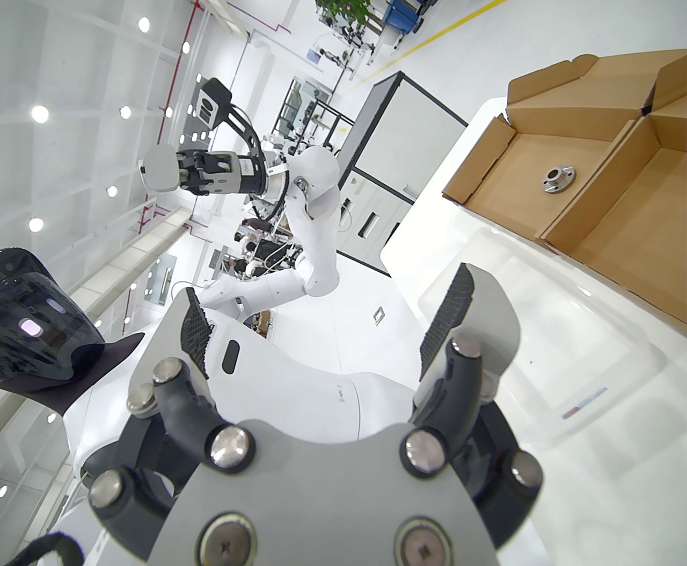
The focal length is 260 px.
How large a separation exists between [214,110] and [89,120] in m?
4.831

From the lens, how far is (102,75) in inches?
128.57

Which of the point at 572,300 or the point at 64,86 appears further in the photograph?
the point at 64,86

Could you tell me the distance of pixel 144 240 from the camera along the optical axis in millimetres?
5400

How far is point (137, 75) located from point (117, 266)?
3.332 meters

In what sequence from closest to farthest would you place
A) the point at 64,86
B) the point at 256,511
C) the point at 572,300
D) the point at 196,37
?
the point at 256,511
the point at 572,300
the point at 64,86
the point at 196,37

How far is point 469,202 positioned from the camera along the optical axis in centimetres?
64.1

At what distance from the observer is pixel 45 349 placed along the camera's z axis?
1.152ft

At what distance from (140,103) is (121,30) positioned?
1.128m

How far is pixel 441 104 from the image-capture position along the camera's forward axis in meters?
0.957

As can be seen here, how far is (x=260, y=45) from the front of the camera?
4817 mm

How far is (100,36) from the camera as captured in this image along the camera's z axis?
9.667ft

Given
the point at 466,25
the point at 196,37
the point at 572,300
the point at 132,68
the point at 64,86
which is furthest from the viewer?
the point at 196,37

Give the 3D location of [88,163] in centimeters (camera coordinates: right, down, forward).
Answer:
(-357.6, -171.6, 370.7)

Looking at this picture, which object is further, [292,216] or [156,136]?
[156,136]

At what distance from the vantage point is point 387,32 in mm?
4364

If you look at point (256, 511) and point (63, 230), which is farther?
point (63, 230)

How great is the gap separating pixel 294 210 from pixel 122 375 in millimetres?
366

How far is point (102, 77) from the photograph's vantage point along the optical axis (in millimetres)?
3281

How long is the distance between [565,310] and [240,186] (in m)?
0.525

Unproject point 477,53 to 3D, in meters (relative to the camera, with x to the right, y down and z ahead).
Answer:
(1.381, -2.047, 2.161)

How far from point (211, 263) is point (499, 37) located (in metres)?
6.047

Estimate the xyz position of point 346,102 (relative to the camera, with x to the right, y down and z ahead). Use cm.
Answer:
(35.0, -338.3, 484.8)
